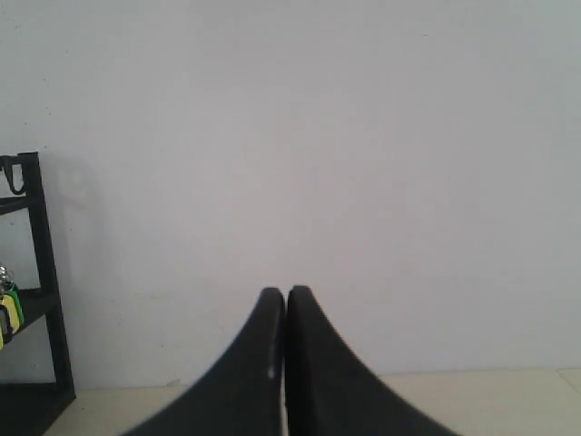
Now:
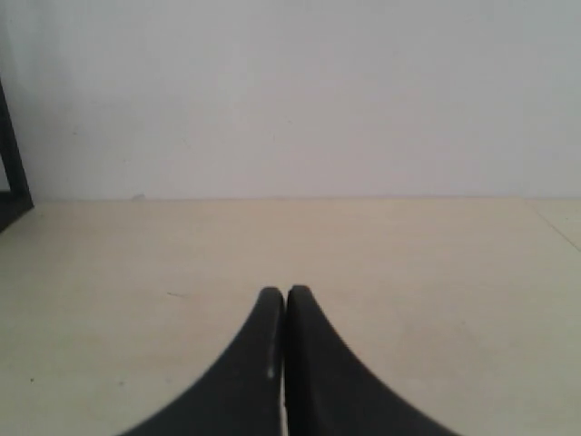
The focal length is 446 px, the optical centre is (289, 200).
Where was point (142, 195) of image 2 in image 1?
[178, 380]
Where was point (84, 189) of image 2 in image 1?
[124, 377]
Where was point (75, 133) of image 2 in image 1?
[120, 324]
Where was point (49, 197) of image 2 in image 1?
[91, 386]
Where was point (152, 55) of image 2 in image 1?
[191, 254]
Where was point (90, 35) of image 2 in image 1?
[138, 242]
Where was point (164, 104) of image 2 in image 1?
[201, 293]
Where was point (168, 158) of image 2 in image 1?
[203, 342]
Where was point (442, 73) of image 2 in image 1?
[451, 252]
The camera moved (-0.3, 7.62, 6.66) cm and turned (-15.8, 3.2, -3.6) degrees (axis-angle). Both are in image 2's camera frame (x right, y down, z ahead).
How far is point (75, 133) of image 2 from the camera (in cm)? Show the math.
Match in image 1: (120, 324)
Lens distortion: small
Corrected for the turn = (120, 324) rotated by (15.8, -3.2, 3.6) degrees = (94, 188)
Parallax in y = 188 − 133 = 55 px
Pixels from centre = 188 − 200 = -12 px
Depth = (focal length × move down − pixels from centre × move ahead) ÷ parallax = (446 × 7.62 − (-12) × 6.66) ÷ 55 = (3398.52 − (-79.92)) ÷ 55 = 3478.44 ÷ 55 = 63.2 cm
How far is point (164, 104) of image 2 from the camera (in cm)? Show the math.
Match in image 1: (201, 293)
Lens distortion: small
Corrected for the turn = (201, 293) rotated by (15.8, -3.2, 3.6) degrees = (175, 163)
Parallax in y = 163 − 104 = 59 px
Pixels from centre = 163 − 200 = -37 px
Depth = (focal length × move down − pixels from centre × move ahead) ÷ parallax = (446 × 7.62 − (-37) × 6.66) ÷ 59 = (3398.52 − (-246.42)) ÷ 59 = 3644.94 ÷ 59 = 61.8 cm
